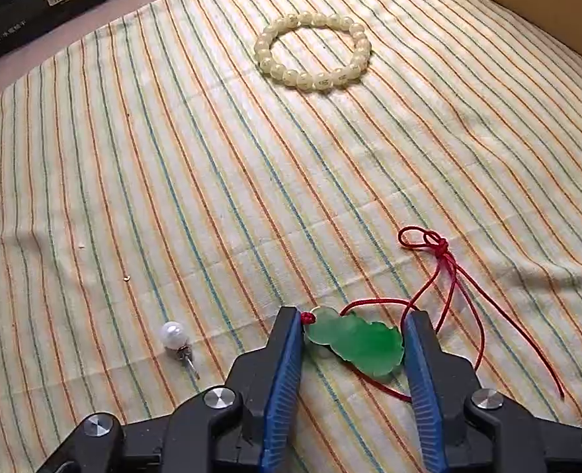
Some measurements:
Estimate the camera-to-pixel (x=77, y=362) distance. Around 12.4 centimetres.
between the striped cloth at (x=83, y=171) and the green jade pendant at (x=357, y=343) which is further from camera The striped cloth.
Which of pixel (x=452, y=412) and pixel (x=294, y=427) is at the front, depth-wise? Pixel (x=452, y=412).
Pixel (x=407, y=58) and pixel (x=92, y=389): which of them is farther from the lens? Pixel (x=407, y=58).
